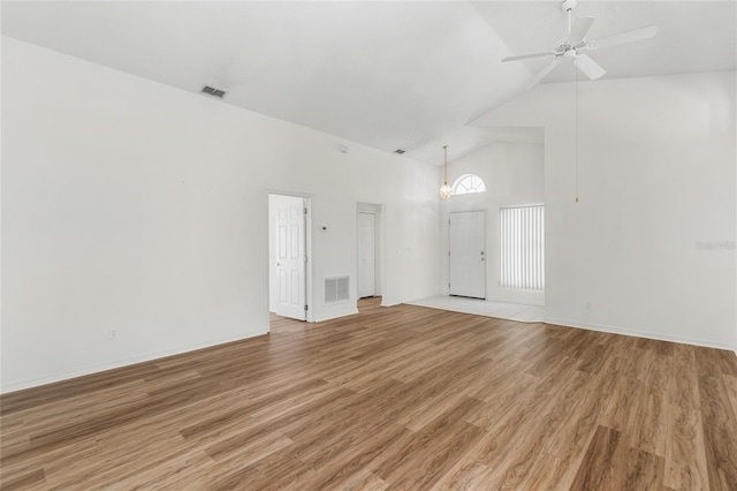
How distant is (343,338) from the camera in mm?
4777

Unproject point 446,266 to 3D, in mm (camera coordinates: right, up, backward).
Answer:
(2058, -564, -8570)

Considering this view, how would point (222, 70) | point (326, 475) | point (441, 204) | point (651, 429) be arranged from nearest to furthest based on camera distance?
point (326, 475), point (651, 429), point (222, 70), point (441, 204)

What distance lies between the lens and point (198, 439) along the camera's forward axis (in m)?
2.31

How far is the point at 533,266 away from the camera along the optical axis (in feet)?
23.4

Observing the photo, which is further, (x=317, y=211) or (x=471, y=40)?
(x=317, y=211)

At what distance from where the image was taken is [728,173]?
14.5ft

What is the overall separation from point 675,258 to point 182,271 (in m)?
6.83

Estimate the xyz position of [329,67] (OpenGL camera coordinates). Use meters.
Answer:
(-0.49, 2.28, -4.15)

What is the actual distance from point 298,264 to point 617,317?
17.3ft

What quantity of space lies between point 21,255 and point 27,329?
28.0 inches

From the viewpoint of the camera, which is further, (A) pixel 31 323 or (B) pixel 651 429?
(A) pixel 31 323

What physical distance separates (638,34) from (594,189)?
295 cm

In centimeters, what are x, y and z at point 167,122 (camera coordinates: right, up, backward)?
(-246, 150, -396)

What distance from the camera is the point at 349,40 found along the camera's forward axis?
149 inches

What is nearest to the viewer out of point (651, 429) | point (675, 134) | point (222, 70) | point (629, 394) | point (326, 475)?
point (326, 475)

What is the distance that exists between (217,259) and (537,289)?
637 centimetres

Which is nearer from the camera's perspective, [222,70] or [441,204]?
[222,70]

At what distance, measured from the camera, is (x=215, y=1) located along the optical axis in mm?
3025

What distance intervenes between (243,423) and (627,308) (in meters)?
5.60

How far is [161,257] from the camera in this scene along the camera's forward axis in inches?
155

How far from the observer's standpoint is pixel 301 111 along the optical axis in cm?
496

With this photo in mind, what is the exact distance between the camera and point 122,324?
12.0ft
